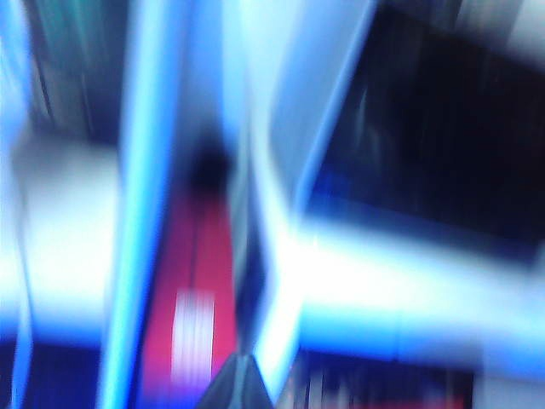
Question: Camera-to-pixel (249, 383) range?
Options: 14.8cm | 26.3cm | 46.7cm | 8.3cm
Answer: 8.3cm

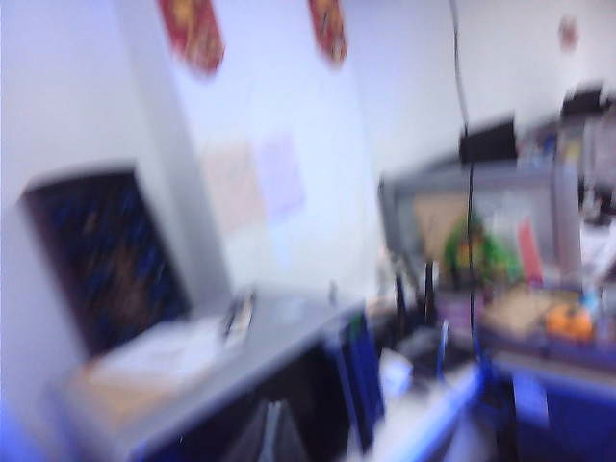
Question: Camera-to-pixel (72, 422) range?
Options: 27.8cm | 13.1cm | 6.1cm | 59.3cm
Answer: 59.3cm

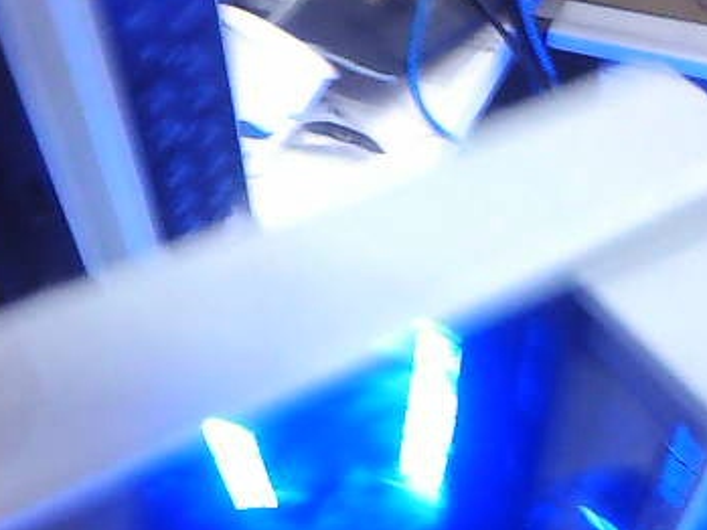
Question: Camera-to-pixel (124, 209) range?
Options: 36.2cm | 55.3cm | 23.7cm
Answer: 36.2cm

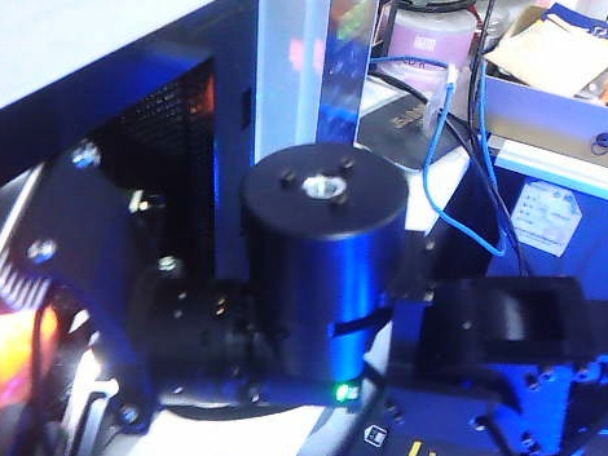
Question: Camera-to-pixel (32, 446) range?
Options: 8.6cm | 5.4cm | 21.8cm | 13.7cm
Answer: 21.8cm

